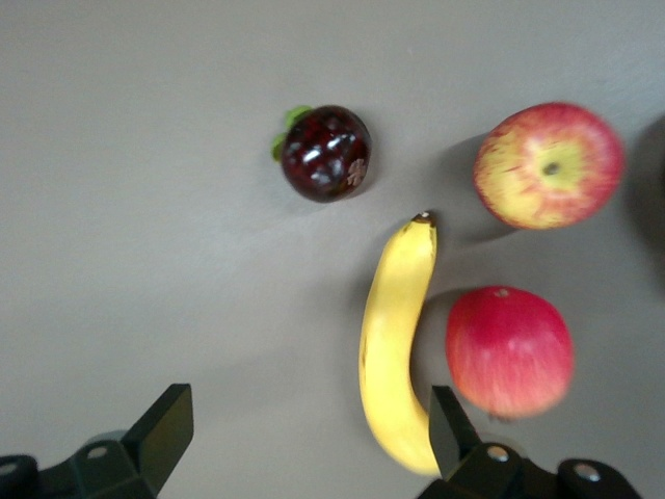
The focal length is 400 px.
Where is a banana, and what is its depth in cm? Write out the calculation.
Pixel: (395, 344)
Edges: (397, 231), (399, 463)
Size in the image = sqrt((399 - 397)^2 + (463 - 231)^2) = 232 px
True size ≈ 16.6 cm
Distance from the camera = focal length * true size / size in the image = 400 * 16.6 / 232 = 28.6 cm
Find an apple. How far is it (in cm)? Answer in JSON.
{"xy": [550, 165], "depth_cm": 21.4}
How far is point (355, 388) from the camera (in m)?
0.314
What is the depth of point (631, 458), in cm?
29.3
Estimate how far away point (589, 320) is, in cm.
28.3
